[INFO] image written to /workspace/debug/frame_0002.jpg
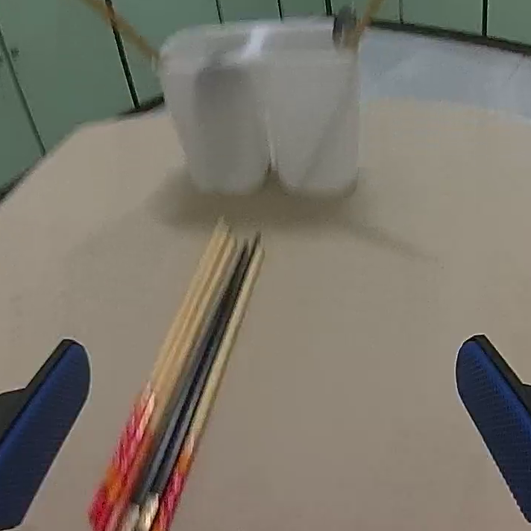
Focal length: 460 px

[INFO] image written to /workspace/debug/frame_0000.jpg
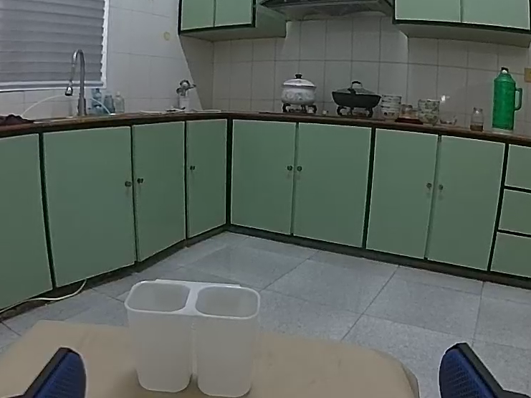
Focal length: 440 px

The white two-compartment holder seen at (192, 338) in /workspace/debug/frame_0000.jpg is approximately 0.14 meters in width.
